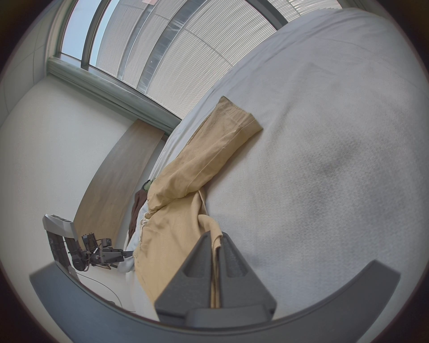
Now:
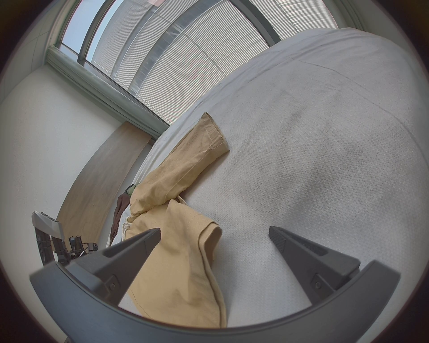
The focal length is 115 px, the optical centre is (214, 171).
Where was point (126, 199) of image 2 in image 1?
[143, 195]
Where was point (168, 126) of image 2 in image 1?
[180, 120]
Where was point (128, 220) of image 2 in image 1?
[146, 216]
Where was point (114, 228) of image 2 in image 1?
[132, 225]
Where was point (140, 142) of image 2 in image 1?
[153, 138]
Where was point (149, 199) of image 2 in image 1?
[168, 192]
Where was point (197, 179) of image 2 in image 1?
[224, 165]
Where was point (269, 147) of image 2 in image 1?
[315, 119]
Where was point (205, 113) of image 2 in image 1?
[222, 97]
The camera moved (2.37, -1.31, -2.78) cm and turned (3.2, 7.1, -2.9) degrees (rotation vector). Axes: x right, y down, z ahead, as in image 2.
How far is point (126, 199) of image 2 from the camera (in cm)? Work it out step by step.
Same point in image 1: (143, 195)
Lens distortion: too large to triangulate
Estimated depth ~ 49.5 cm
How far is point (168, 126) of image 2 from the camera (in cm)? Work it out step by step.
Same point in image 1: (180, 120)
Lens distortion: small
Corrected for the turn = (180, 120) rotated by (-3.2, -7.1, 2.9) degrees = (167, 123)
Disparity in y = 123 - 126 = -3 px, too small to triangulate
Estimated depth ~ 125.1 cm
